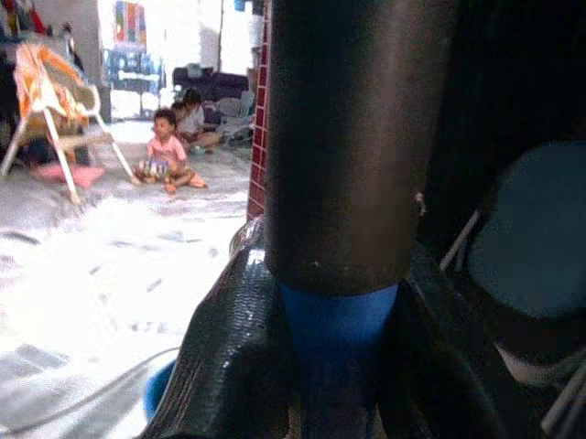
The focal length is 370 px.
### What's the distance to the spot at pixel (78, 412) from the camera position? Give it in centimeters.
Around 95.6 centimeters.

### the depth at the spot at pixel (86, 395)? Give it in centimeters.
100.3 centimeters.

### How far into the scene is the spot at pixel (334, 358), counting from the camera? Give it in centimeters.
Maybe 6.2 centimeters.

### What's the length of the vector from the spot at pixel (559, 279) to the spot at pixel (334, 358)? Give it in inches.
Estimated: 40.3 inches.

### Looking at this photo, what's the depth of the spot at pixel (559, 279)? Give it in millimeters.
It's 869 millimeters away.

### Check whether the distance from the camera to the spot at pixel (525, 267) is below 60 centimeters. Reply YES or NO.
NO

